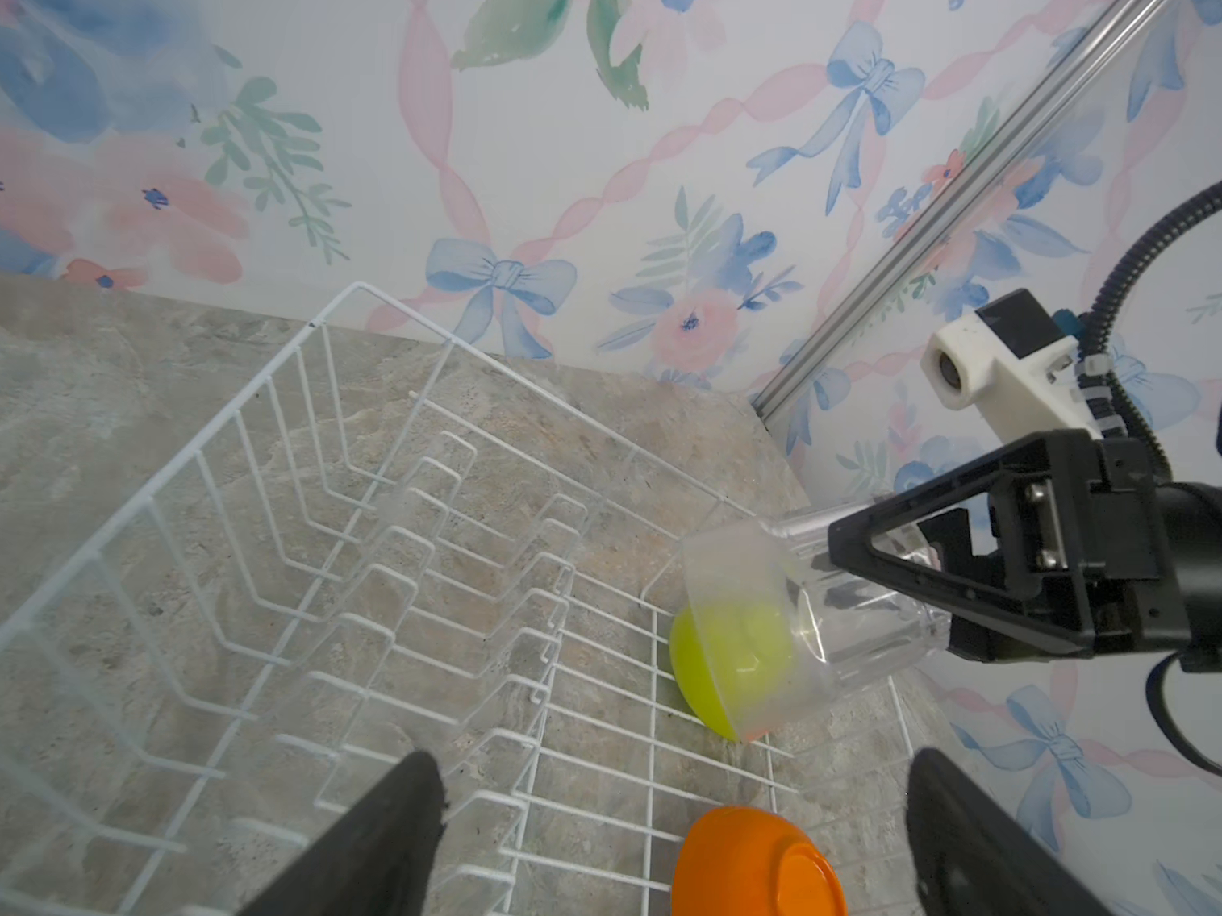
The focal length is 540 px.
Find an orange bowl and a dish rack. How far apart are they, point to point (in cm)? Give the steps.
Orange bowl: pixel (755, 884), depth ≈ 29.9 cm
Dish rack: pixel (384, 574), depth ≈ 34.8 cm
Offset across the image ≈ 27.6 cm
Depth offset = 34.8 - 29.9 = 4.9 cm
Total distance = √(offset across the image² + depth offset²) = √(27.6² + 4.9²) = 28.0 cm
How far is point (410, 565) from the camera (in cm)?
36.7
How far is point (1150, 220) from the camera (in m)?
0.59
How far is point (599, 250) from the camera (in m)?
0.54
